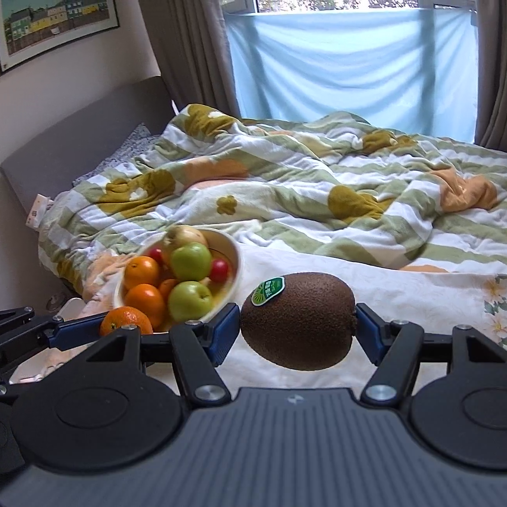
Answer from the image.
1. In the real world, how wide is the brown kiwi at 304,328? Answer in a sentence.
From the image, the width of the brown kiwi at 304,328 is estimated at 0.052 m.
